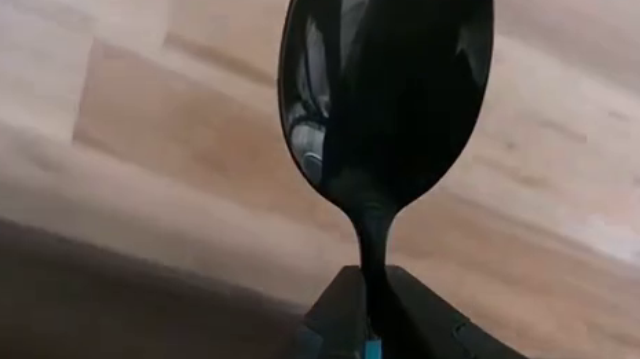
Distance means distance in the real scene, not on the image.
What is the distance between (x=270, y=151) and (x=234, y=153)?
13mm

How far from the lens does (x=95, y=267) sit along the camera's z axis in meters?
0.174

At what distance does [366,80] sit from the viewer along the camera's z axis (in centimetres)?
9.3

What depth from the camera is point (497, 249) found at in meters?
0.183

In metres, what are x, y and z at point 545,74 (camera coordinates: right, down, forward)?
(0.085, -0.039, 0.168)

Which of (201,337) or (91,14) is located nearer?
(91,14)

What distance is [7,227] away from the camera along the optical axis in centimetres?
16.9

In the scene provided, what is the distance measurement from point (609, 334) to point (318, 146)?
0.183m

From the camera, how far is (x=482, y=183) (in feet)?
0.578

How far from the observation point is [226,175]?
169 mm

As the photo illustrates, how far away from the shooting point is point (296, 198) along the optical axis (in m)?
0.173

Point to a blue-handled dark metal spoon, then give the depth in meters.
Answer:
(386, 74), 0.093 meters

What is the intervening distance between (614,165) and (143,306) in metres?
0.198

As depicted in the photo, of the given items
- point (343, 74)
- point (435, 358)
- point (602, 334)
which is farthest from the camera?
point (602, 334)

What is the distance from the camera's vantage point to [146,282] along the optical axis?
6.93 inches

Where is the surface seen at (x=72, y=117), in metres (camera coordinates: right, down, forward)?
(-0.089, -0.022, 0.161)

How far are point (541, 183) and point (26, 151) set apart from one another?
19.7 cm

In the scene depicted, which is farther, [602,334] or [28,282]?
[602,334]
